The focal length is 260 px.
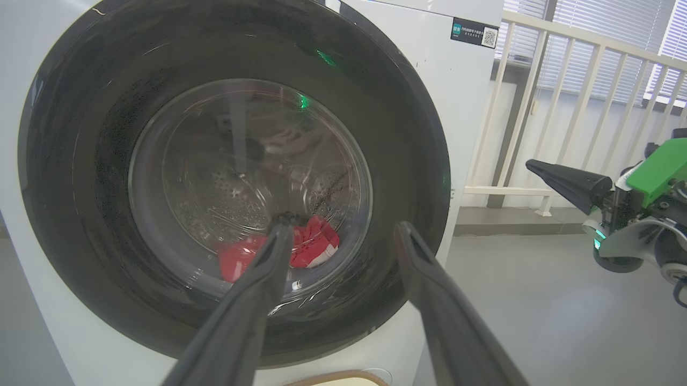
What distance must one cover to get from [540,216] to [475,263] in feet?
2.00

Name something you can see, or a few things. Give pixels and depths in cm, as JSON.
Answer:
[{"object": "white railing", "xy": [536, 107], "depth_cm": 119.9}, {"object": "red clothes", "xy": [308, 249], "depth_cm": 41.1}, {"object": "door", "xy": [343, 228], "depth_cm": 39.5}]

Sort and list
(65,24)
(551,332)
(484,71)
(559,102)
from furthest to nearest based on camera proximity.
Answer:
(559,102) > (551,332) > (484,71) > (65,24)

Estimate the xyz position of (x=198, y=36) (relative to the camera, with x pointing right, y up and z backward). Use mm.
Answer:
(-131, 136, -232)

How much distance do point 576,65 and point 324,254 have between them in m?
1.48

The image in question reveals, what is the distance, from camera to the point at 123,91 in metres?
0.24

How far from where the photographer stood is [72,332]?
332mm

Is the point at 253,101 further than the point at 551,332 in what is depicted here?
No

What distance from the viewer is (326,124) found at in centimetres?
31.2

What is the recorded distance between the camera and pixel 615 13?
1.14 meters

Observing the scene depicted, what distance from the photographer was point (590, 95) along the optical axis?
1.19 m

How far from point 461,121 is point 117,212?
0.44m

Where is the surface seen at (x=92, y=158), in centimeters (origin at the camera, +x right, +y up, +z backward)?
(-25.8, 2.8, -25.8)

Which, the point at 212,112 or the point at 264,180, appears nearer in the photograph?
the point at 212,112

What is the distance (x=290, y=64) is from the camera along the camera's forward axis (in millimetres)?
261

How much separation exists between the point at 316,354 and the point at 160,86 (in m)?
0.38

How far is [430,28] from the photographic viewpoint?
302 mm

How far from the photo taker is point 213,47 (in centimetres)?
24.1
